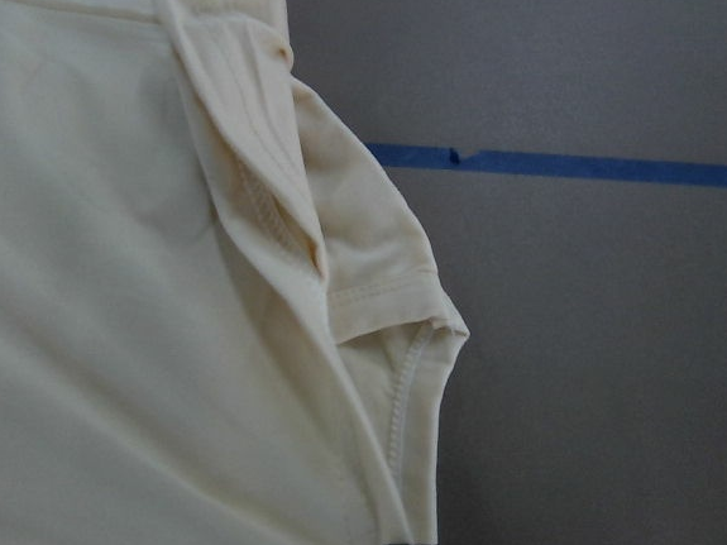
Query: The spot at (383, 75) — depth in meters?
Result: About 0.249 m.
Query: For this image, determine the depth of the spot at (192, 495). Measure in meters.
Result: The spot at (192, 495) sits about 0.179 m away.
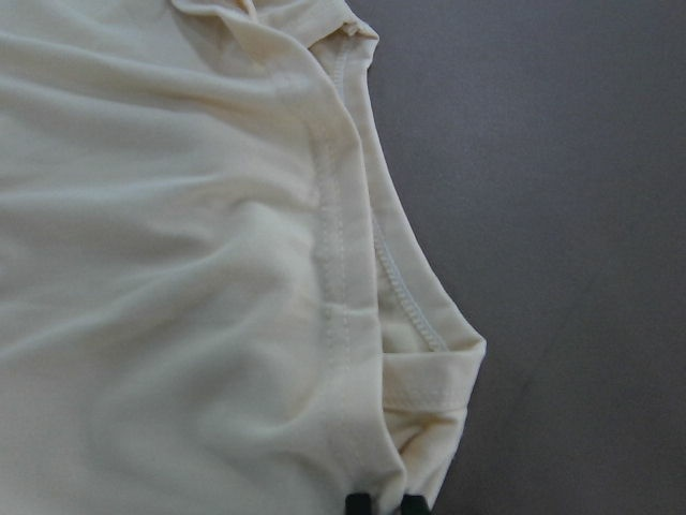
Query: The spot at (422, 370) — depth in meters?
Result: About 0.167 m.
Query: For this image, determine the depth of the spot at (660, 131). Measure in meters.
Result: The spot at (660, 131) sits about 0.199 m away.
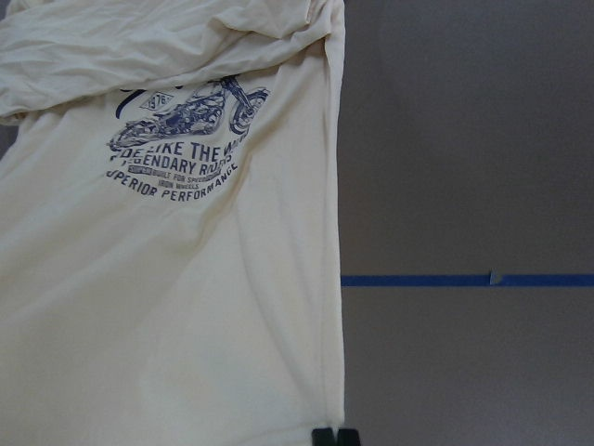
Query: The spot at (161, 183) — depth in meters?
Result: About 0.364 m.
Query: For this image, determine the depth of the spot at (461, 72). Measure in meters.
Result: The spot at (461, 72) sits about 0.383 m away.
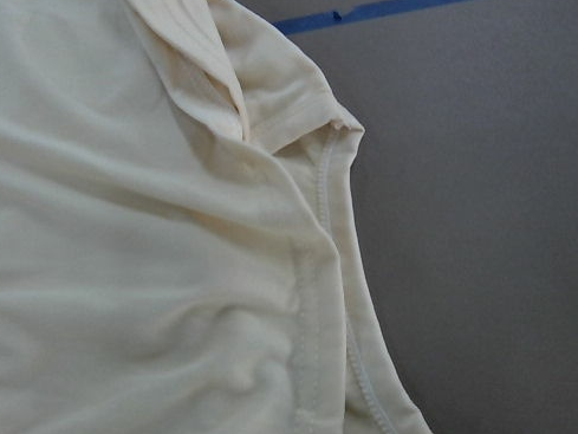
Query: The spot at (231, 313) — depth in meters?
Result: About 0.241 m.
Query: For this image, determine the depth of the spot at (223, 213). Measure in meters.
Result: The spot at (223, 213) sits about 0.245 m away.
